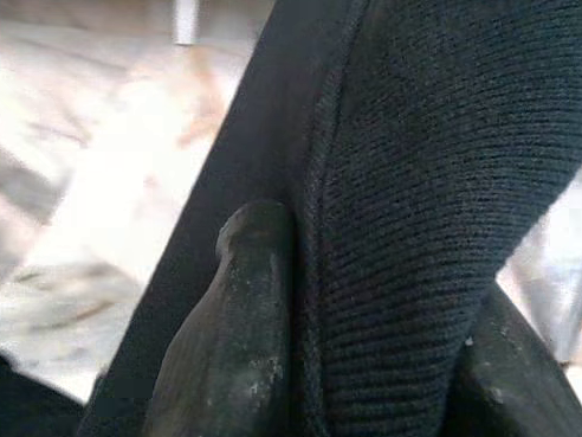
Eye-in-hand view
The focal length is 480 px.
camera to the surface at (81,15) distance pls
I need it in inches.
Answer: 36.6 inches
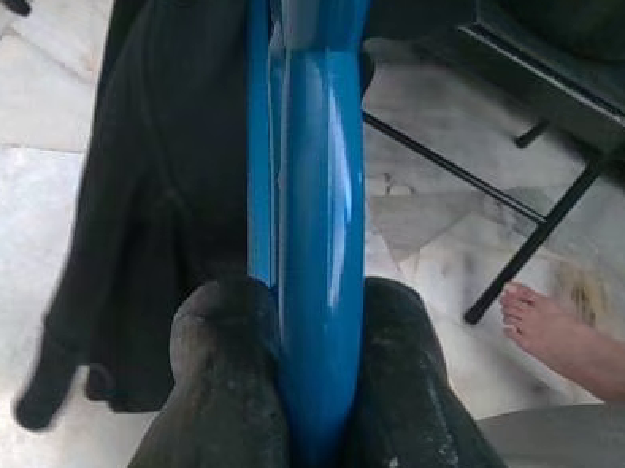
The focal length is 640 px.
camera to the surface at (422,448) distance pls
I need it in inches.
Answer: 2.4 inches
